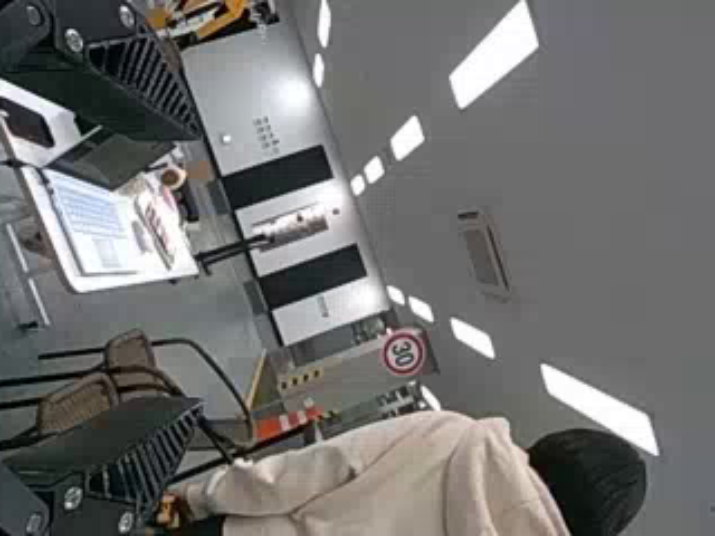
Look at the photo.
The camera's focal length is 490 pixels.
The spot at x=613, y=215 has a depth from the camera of 2.5 meters.
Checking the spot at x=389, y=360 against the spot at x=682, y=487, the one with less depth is the spot at x=682, y=487.
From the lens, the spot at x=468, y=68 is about 3.3 meters away.
